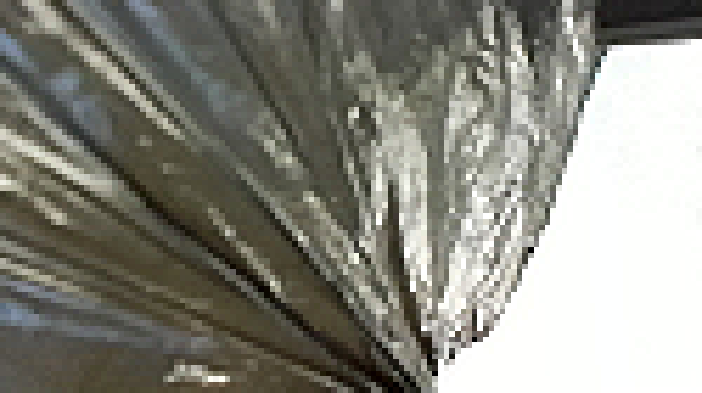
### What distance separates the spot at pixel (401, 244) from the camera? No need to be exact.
Approximately 13 centimeters.

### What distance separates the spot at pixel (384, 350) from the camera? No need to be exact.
Approximately 13 centimeters.

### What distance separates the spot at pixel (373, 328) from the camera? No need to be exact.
Approximately 13 centimeters.

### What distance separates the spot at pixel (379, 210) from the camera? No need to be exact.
Approximately 13 centimeters.

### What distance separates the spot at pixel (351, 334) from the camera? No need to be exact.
Approximately 13 centimeters.

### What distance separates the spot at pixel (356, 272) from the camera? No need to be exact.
Approximately 13 centimeters.

